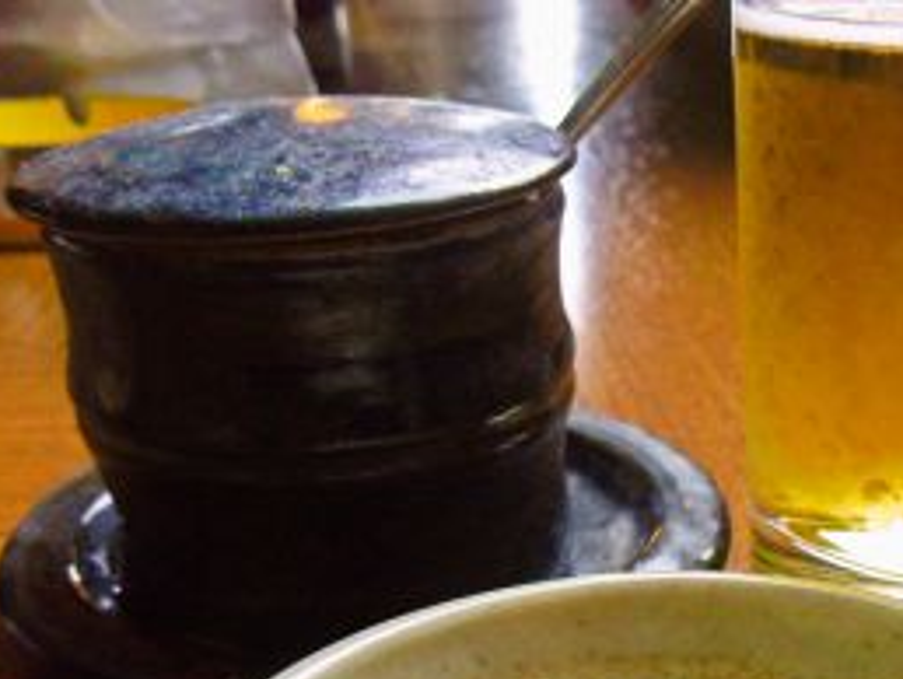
depth of the black lidded jar
(Unit: centimeters) -> 31.3
Which is farther from the spot the photo was taken from, the point at (187, 57) or the point at (460, 484)? -> point at (187, 57)
Does the gap between the lens and the pot lid seen at (288, 166) exceed 60 centimetres? -> No
Estimate the distance between the camera and the point at (428, 407). (Unit: centimeters) -> 32.3
Say the depth of the point at (264, 390). (Unit: centimeters) -> 31.3
Please determine how far apart the black lidded jar seen at (320, 358) and the pot lid seen at (288, 166) are. (Unit: centimeters) -> 2.6
